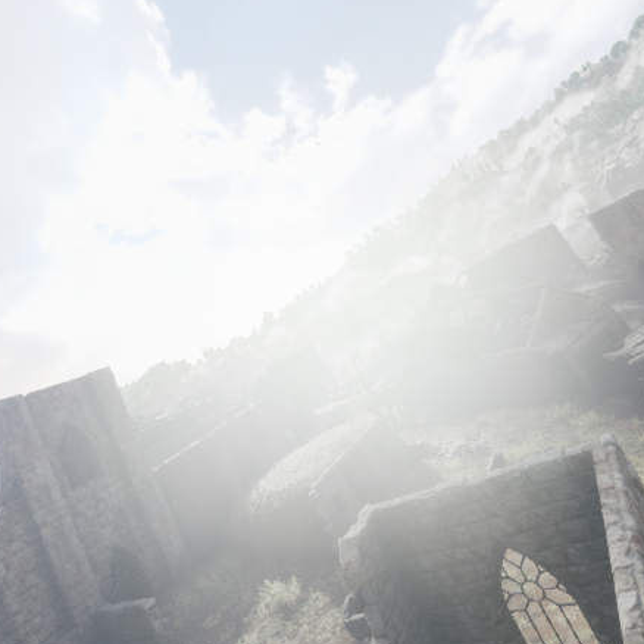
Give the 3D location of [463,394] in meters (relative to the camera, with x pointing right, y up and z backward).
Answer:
(10.31, -5.16, -36.77)

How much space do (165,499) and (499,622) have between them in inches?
717

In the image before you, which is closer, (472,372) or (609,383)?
(609,383)

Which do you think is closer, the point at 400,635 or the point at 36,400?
the point at 400,635

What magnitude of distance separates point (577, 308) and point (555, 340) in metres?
5.29

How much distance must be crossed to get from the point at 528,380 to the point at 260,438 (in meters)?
17.6

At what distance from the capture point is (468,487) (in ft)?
37.1

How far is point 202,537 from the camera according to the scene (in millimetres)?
26005

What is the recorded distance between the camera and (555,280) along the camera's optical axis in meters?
64.7

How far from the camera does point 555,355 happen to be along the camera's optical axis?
31303 millimetres

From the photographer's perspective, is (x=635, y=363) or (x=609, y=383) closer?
(x=635, y=363)

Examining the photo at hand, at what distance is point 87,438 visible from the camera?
23.0 m

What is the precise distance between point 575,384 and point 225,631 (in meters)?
24.0

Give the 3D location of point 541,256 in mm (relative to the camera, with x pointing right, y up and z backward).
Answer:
(27577, 8617, -61510)

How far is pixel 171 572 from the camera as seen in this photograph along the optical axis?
23527mm

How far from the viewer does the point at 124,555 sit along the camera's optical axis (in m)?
22.5

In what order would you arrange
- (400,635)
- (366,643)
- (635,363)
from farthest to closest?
(635,363) > (366,643) > (400,635)

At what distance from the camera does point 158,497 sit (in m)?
24.4

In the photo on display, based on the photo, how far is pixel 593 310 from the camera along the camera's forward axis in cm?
3423

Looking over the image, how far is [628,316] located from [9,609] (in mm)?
47272

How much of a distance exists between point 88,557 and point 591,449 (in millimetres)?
20298

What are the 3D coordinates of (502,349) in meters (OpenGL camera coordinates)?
(12.67, -1.72, -35.23)

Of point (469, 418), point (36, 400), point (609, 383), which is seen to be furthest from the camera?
point (469, 418)
